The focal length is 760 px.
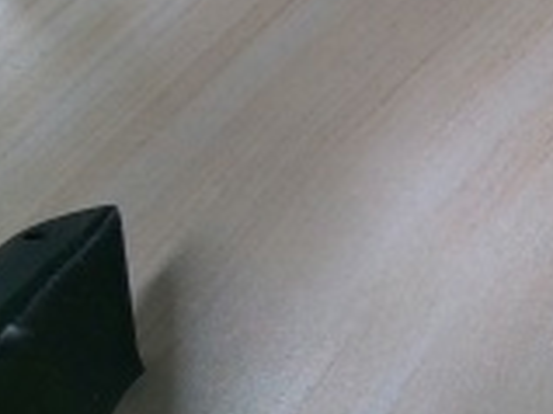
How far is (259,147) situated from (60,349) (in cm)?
5.0

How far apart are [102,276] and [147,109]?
0.045 metres

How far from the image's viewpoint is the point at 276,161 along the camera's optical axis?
4.56 inches

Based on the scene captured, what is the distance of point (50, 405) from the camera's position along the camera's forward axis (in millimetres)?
75

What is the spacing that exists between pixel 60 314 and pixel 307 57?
64 millimetres

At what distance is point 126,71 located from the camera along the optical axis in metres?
0.127

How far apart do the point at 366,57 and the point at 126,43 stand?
40 millimetres

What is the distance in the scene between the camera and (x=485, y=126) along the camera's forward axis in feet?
0.375

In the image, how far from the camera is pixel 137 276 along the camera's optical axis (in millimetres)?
110

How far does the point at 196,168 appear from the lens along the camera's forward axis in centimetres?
11.7

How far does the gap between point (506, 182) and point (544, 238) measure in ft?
0.034

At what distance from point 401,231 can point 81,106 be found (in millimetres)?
55

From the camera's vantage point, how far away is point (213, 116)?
0.121 m

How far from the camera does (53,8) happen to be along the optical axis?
5.29 inches

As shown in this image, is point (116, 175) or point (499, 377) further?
point (116, 175)

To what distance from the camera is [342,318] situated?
0.339ft

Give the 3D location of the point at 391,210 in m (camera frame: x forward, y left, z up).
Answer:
(0.110, -0.017, -0.001)

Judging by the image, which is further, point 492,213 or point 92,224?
point 492,213

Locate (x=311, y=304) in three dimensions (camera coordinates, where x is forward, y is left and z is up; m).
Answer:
(0.105, -0.005, -0.013)

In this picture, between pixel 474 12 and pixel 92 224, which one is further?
pixel 474 12

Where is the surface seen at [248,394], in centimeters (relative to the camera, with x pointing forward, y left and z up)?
(10.0, 0.3, -2.4)
